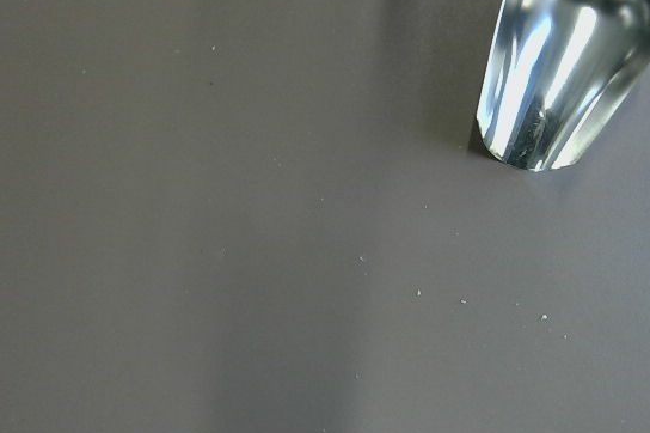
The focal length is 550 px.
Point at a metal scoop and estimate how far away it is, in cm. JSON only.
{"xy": [588, 14], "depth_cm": 33.4}
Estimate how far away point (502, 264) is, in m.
0.350
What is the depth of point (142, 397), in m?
0.355
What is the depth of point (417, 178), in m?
0.355
